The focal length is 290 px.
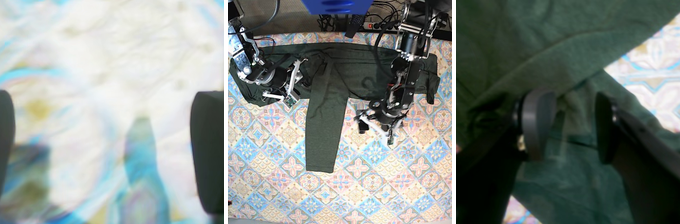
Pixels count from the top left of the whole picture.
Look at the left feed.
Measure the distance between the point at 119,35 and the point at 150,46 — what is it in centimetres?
2.1

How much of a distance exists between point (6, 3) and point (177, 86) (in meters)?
0.112

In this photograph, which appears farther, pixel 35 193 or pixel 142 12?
pixel 142 12

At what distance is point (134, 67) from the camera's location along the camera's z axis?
0.178m

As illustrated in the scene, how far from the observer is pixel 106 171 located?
0.165 metres

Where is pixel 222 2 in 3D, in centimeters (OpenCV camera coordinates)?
(7.7, -7.6, 20.4)

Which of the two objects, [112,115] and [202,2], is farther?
[202,2]

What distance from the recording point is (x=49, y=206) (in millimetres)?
154

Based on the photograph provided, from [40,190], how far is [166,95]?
94 millimetres

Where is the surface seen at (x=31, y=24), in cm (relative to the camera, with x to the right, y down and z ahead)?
(-4.6, -5.0, 16.5)

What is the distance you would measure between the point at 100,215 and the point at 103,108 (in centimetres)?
6.1

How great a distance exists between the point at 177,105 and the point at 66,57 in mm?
75

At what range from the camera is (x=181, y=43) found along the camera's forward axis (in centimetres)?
19.0

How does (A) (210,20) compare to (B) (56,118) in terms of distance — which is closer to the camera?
(B) (56,118)

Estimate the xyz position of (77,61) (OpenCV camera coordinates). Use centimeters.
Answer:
(-2.0, -2.9, 16.9)

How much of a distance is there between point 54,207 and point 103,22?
112mm

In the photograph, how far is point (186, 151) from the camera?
0.590ft

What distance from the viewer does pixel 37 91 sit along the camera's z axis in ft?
0.528

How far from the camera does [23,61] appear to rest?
0.161m

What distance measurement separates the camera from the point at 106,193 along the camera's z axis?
163 mm

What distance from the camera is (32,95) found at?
16.0 centimetres
